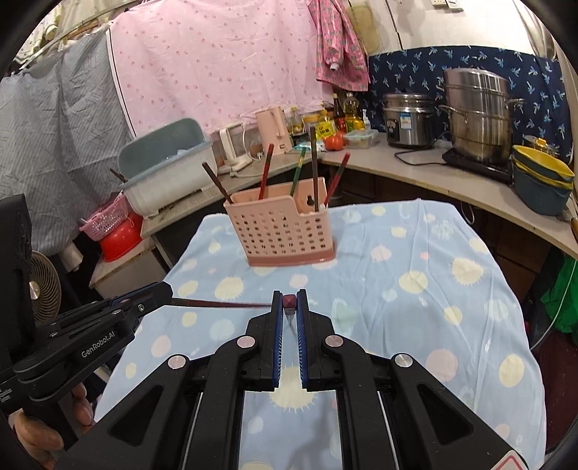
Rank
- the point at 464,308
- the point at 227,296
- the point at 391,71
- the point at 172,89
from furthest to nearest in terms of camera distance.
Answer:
the point at 391,71 → the point at 172,89 → the point at 227,296 → the point at 464,308

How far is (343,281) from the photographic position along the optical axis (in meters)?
0.374

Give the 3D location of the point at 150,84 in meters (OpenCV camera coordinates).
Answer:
(-0.655, -0.741, 0.690)

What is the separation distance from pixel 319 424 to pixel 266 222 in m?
0.330

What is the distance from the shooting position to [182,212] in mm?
711

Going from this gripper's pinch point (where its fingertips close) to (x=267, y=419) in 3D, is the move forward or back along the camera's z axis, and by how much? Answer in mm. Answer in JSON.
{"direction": "forward", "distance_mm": 81}

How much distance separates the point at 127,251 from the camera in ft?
2.473

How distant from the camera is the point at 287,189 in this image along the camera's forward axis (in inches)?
16.57

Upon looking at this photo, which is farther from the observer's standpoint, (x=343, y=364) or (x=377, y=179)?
(x=377, y=179)

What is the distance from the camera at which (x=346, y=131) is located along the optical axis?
1.151 m

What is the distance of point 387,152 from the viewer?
2.863ft

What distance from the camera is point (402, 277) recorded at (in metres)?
0.341

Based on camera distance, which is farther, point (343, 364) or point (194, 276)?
point (194, 276)

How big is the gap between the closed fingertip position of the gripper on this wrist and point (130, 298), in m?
0.119

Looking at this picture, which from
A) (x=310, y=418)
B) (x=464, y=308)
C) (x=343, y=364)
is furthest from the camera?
(x=464, y=308)

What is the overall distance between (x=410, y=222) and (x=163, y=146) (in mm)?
1003

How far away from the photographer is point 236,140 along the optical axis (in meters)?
0.942

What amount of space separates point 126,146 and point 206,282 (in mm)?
724

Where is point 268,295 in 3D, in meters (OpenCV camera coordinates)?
(-0.040, 0.094, 0.391)

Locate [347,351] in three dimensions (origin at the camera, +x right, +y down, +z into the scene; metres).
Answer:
(0.020, 0.038, 0.070)

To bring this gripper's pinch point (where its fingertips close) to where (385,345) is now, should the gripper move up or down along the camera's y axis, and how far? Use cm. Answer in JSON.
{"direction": "down", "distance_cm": 10.0}

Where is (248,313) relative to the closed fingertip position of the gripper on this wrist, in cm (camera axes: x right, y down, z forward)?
(-7.4, 8.4, 23.8)

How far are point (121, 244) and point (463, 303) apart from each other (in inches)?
42.83

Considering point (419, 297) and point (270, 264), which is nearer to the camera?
point (419, 297)

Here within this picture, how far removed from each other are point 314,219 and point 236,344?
1.071ft

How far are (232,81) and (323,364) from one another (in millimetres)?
1242

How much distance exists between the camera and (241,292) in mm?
414
